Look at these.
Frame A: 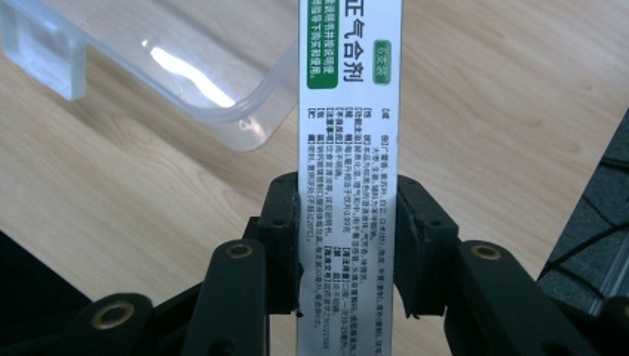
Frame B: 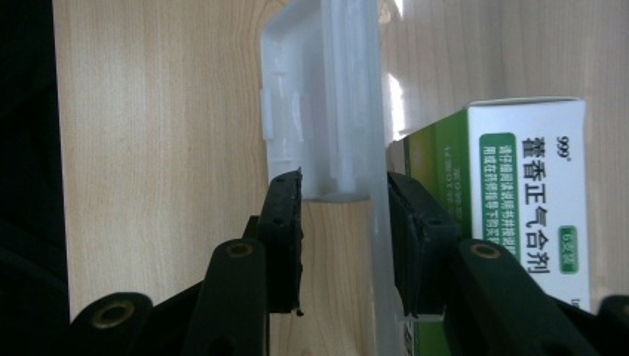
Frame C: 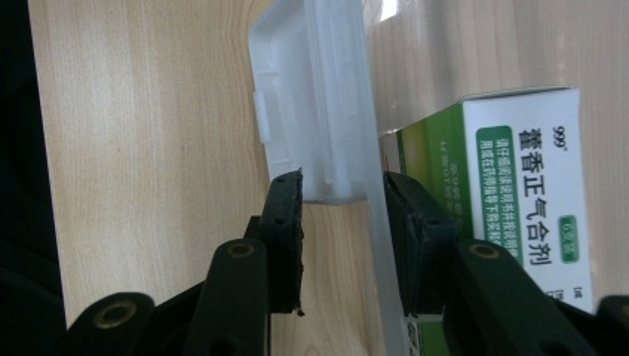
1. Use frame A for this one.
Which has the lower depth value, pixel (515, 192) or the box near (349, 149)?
the box near (349, 149)
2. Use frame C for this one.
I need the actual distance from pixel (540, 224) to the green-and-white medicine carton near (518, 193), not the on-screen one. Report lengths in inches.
approximately 0.4 inches
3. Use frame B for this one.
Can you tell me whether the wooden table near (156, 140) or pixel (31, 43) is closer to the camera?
the wooden table near (156, 140)
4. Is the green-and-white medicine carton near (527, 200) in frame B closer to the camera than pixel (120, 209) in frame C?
yes
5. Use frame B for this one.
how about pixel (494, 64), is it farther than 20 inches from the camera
no
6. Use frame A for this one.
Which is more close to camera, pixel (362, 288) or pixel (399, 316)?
pixel (362, 288)
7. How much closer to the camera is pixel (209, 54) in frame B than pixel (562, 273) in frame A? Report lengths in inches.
32.1 inches
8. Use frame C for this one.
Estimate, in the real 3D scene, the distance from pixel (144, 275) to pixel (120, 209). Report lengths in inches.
approximately 1.5 inches
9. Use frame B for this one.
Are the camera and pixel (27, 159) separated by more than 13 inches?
no
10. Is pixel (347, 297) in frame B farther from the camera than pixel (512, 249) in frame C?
yes
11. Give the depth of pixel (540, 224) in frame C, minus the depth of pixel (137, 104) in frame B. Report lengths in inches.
-3.8 inches
